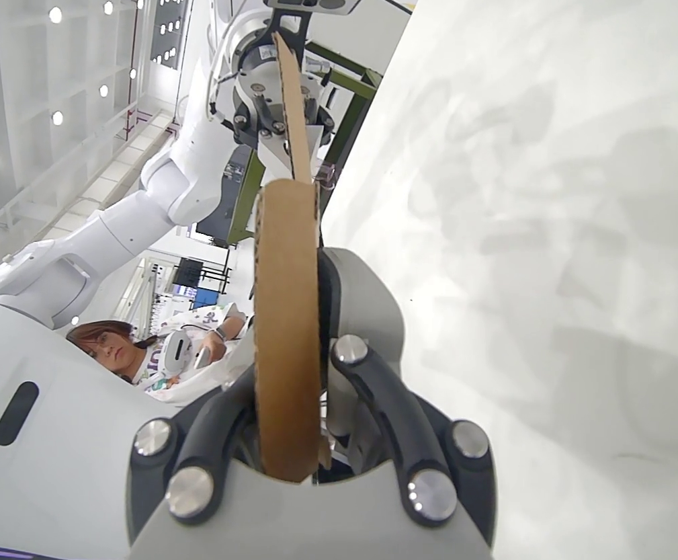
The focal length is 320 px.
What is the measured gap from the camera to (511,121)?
0.942 feet

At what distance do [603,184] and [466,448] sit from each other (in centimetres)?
22.4

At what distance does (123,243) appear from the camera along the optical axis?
20.41 inches

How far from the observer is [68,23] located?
3.960m

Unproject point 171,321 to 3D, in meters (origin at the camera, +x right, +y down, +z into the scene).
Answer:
(-0.600, 0.145, 1.115)

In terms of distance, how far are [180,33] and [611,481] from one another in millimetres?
7656

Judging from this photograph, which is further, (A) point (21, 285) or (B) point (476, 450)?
(A) point (21, 285)

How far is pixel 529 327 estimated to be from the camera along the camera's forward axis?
0.239 metres

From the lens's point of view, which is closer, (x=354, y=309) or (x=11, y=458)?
(x=354, y=309)

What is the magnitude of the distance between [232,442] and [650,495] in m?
0.216

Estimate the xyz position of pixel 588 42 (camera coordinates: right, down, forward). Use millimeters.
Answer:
(193, -182, 225)

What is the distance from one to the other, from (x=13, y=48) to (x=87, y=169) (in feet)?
7.662

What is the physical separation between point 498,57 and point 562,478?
1.229 feet

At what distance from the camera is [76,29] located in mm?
4153

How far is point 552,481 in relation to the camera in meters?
0.203

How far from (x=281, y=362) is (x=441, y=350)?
272 millimetres

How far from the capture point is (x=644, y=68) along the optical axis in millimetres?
187

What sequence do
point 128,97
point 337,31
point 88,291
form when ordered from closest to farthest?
1. point 88,291
2. point 337,31
3. point 128,97

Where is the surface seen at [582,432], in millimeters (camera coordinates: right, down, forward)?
(149, 93, 192)

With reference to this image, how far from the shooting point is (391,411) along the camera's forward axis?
0.072 meters

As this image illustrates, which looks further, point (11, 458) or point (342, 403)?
point (11, 458)

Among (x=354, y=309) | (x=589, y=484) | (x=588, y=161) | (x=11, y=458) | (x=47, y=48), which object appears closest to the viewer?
(x=354, y=309)

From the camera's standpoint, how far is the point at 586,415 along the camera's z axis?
192 millimetres
